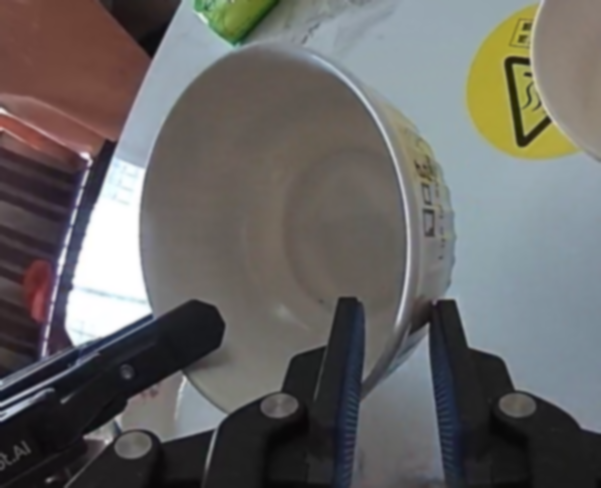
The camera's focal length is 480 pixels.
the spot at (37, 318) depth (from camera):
244.0 centimeters
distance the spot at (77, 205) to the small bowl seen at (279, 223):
237.6 centimeters
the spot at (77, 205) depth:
226.8 centimeters
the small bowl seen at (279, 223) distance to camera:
18.9 centimeters
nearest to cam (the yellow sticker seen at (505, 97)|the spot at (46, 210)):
the yellow sticker seen at (505, 97)
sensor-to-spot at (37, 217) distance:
257.1 centimeters
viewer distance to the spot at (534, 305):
18.9 centimeters
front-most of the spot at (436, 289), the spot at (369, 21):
the spot at (436, 289)
